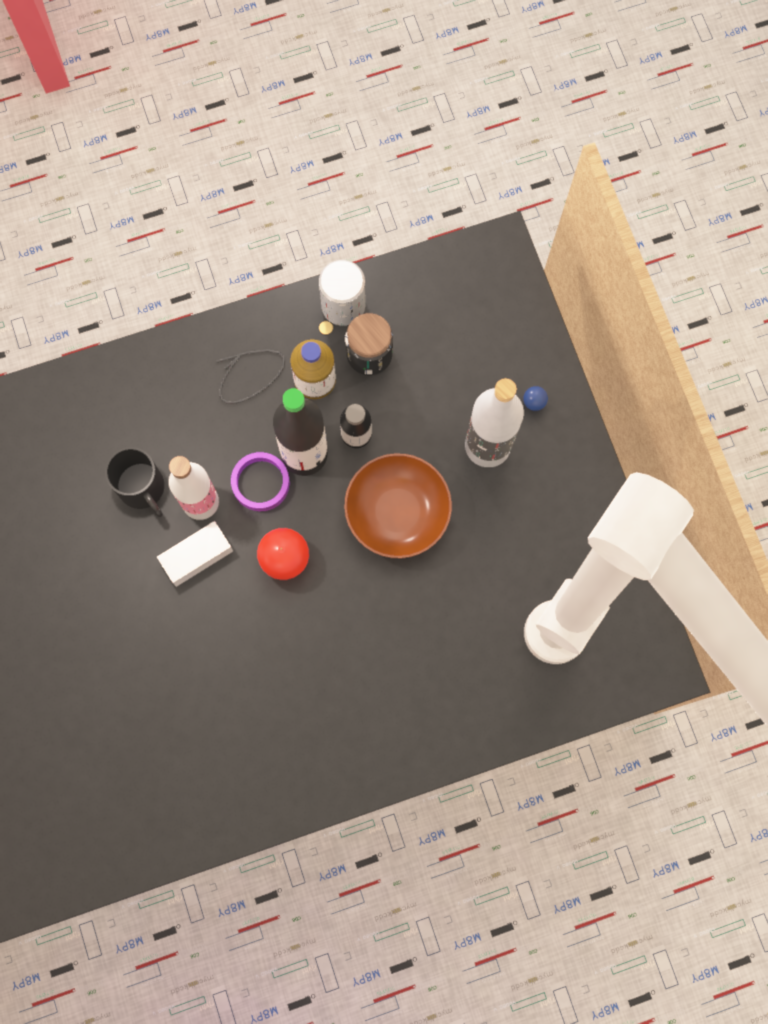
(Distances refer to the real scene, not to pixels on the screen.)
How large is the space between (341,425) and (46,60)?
158.8 centimetres

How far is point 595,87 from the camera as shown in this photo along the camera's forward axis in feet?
10.718

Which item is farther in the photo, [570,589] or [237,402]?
[237,402]

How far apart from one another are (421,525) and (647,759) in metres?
1.085

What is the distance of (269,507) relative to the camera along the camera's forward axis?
2.116m

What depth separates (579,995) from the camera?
280.3cm

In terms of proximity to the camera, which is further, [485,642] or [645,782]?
[645,782]

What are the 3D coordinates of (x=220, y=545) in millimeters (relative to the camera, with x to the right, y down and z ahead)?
(-260, 53, 2080)

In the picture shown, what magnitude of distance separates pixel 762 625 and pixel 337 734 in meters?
0.681

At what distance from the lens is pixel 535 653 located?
205.8 cm

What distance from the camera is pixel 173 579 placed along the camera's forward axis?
6.783 ft

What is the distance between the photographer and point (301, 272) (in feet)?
10.354

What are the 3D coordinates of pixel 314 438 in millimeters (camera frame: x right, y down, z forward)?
(-104, -110, 1963)

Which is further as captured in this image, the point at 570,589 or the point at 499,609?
the point at 499,609

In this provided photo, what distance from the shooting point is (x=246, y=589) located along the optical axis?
2.103 m

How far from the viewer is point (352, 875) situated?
285.4 cm

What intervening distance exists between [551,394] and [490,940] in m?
1.296
